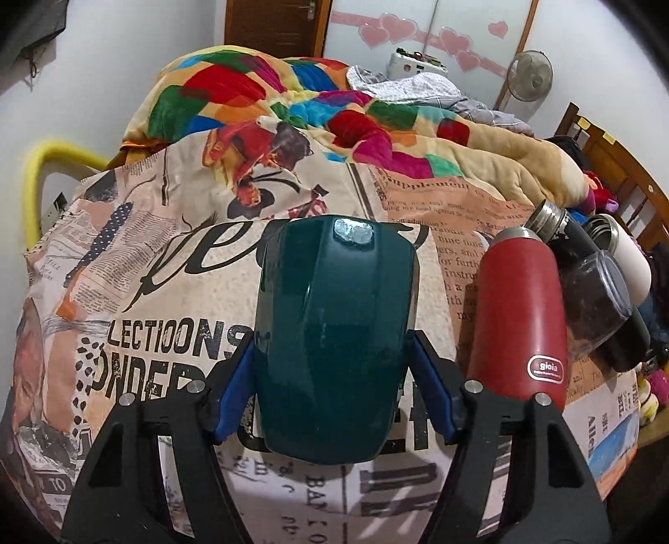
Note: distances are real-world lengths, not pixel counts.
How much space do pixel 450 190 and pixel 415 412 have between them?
340 millimetres

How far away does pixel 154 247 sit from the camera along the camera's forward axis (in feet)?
0.913

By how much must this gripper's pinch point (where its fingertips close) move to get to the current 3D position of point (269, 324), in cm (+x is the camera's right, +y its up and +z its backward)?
(-2.4, 1.4, 3.7)

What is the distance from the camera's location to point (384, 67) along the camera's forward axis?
1416 millimetres

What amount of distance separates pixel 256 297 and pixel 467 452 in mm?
135

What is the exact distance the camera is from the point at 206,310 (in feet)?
0.461

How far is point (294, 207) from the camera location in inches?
10.63

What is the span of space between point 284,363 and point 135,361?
14.2 centimetres

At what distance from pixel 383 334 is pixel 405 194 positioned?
0.307 m

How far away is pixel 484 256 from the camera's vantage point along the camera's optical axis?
0.148m

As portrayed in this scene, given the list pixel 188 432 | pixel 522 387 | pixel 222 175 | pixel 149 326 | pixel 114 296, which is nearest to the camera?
pixel 188 432

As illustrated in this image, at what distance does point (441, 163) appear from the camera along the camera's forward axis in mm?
449

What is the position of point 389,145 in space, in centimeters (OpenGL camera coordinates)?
(9.7, 22.4, -41.8)

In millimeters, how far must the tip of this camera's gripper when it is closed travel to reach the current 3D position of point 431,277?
84

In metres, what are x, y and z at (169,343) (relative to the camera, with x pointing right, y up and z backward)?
(-0.102, -0.046, -0.130)

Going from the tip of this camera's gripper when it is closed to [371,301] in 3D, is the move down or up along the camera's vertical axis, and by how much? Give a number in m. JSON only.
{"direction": "up", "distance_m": 0.024}

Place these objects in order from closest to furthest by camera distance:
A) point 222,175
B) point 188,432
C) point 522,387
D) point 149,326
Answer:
1. point 188,432
2. point 522,387
3. point 149,326
4. point 222,175

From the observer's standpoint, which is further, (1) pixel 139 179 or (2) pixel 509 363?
(1) pixel 139 179

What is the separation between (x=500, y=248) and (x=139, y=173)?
53.1 centimetres

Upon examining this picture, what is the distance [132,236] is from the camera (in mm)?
273

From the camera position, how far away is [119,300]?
204mm

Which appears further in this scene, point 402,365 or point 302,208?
point 302,208

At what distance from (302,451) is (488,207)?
431mm

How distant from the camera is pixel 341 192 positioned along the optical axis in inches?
12.90

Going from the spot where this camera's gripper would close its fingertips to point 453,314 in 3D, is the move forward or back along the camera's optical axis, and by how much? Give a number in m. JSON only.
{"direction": "forward", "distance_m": 0.027}

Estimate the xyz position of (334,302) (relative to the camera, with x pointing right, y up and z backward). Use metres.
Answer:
(0.000, -0.011, -0.089)

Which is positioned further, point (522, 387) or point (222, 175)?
point (222, 175)
